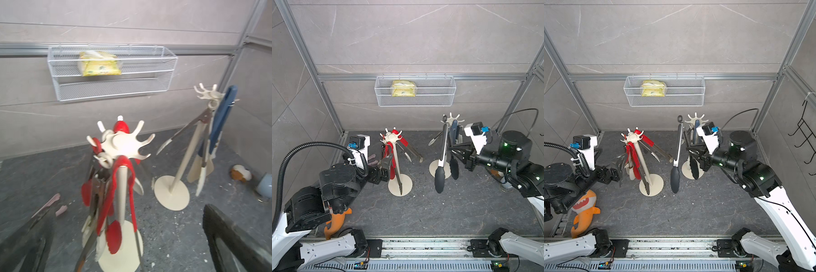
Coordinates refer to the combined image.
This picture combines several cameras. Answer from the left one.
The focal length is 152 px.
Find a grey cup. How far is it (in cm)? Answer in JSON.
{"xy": [265, 187], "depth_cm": 58.1}
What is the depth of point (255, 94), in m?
0.729
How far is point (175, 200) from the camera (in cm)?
58.0
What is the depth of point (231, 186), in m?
0.646
